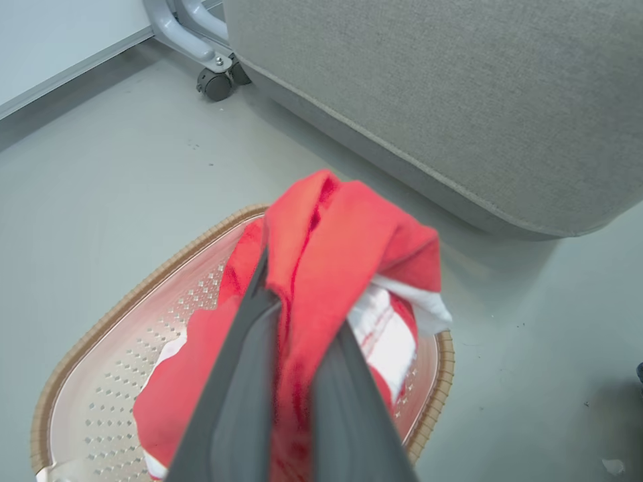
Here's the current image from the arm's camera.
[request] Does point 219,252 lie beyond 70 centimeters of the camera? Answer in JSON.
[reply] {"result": false}
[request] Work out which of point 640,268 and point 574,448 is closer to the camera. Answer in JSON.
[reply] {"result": "point 574,448"}
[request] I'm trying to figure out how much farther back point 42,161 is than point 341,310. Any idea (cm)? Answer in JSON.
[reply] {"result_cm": 43.2}
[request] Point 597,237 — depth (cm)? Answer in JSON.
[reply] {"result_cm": 52.2}
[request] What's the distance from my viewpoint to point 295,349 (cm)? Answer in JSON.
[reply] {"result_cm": 7.0}
